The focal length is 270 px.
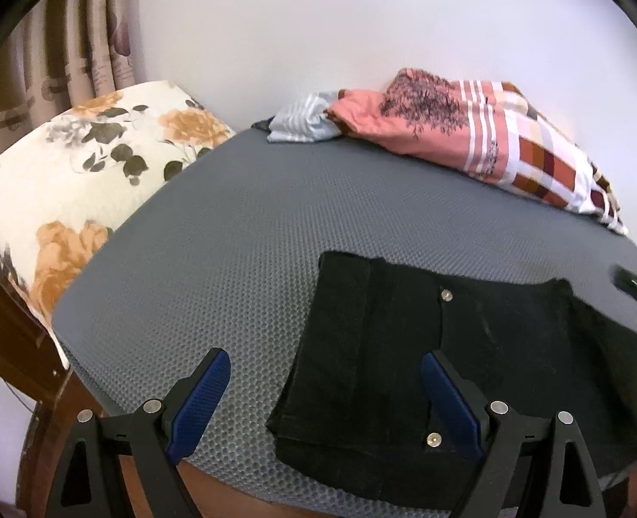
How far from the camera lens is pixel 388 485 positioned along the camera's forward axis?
0.108m

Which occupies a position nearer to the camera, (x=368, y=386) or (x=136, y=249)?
(x=368, y=386)

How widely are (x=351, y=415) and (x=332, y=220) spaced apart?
0.223 m

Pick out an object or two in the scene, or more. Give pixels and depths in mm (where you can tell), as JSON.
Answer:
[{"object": "black pants", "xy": [399, 345], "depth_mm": 166}, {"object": "bed", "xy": [246, 244], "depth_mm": 283}, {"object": "floral pillow", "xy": [86, 180]}, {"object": "curtain", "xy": [65, 50]}]

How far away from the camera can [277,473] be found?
0.426 feet

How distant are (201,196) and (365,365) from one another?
0.330 meters

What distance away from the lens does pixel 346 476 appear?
0.369 ft

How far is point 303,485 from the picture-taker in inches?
4.90

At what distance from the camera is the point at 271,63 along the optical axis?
51.8 cm

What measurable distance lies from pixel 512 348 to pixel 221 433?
0.234 meters

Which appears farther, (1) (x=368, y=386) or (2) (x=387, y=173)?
(2) (x=387, y=173)

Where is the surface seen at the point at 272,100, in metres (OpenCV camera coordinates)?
(-0.119, -0.411, 0.589)

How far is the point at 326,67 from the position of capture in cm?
50.0

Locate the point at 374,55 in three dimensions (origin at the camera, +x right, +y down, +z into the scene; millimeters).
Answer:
(120, -454, 451)

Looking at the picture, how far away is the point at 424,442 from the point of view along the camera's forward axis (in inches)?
4.89

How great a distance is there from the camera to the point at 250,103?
0.608 metres

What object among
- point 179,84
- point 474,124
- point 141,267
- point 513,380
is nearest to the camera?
point 513,380

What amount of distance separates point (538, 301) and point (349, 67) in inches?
22.86
